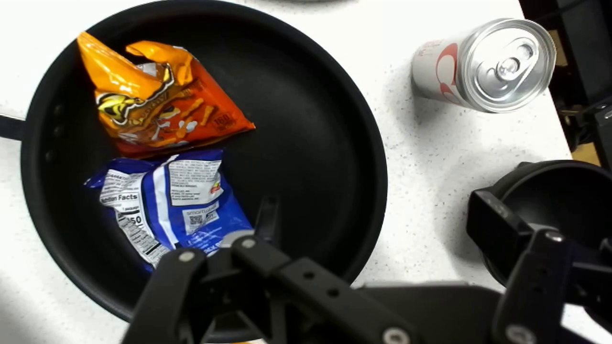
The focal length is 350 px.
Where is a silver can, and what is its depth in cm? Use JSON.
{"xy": [481, 69], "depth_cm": 20.8}
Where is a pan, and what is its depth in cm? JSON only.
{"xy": [309, 159], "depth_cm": 32.0}
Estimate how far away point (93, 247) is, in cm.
30.8
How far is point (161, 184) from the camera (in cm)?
27.5
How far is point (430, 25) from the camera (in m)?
0.297
